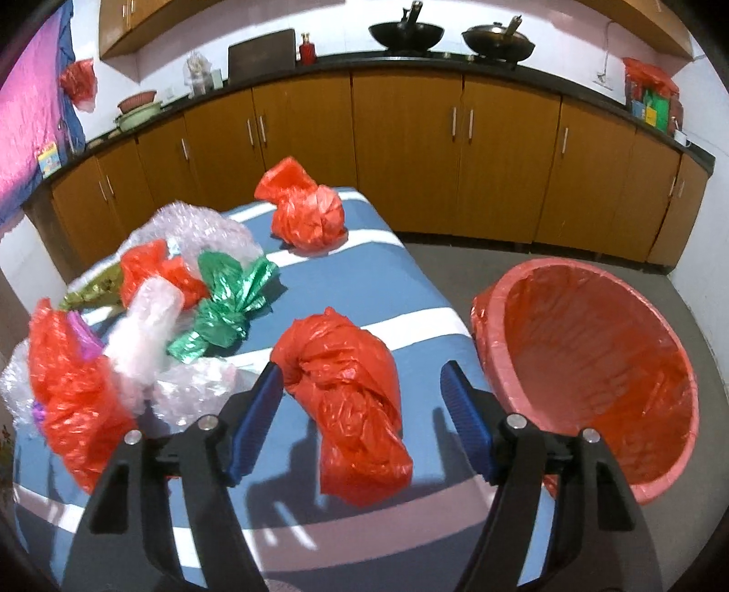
> Based on this photo, what's the distance between the green foil bag located at x=228, y=305 and the red-lined basket located at x=592, y=369?
1: 88.4 cm
2: 45.1 cm
3: 173.3 cm
4: 339.7 cm
2
> What's the additional depth of the green foil bag located at x=228, y=305 compared with the knotted red bag located at x=351, y=401?
1: 4.2 cm
2: 9.3 cm
3: 1.9 cm
2
> Tell me how far into the scene the red-lined basket located at x=592, y=369 sits, measured from the camera.
1: 45.3 cm
2: 71.4 cm
3: 28.7 cm
3
